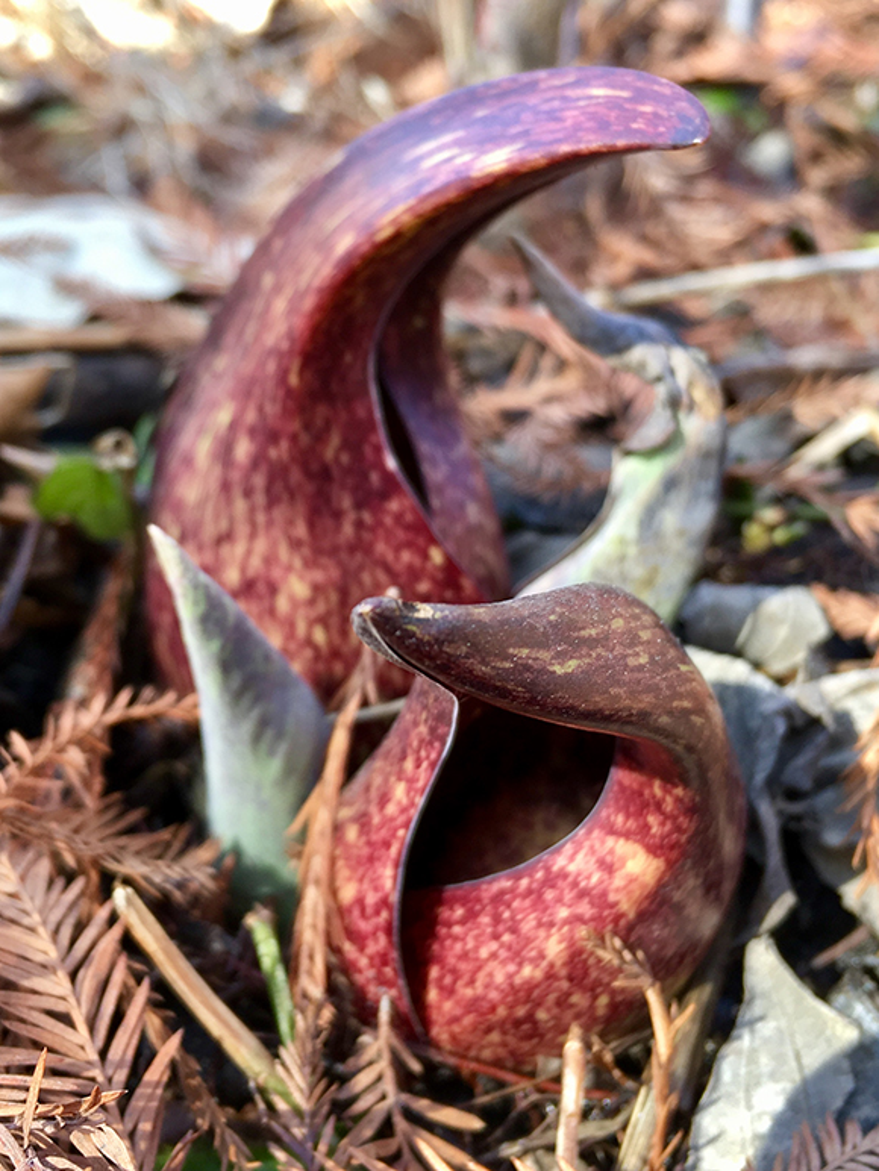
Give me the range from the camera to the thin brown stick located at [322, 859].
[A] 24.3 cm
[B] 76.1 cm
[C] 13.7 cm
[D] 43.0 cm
[A] 24.3 cm
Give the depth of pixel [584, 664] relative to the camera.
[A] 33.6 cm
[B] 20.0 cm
[B] 20.0 cm
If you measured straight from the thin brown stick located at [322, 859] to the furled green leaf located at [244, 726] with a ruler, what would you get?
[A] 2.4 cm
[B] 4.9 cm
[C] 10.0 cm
[A] 2.4 cm
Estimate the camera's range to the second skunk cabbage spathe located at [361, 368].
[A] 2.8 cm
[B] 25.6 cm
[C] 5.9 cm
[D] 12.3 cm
[B] 25.6 cm
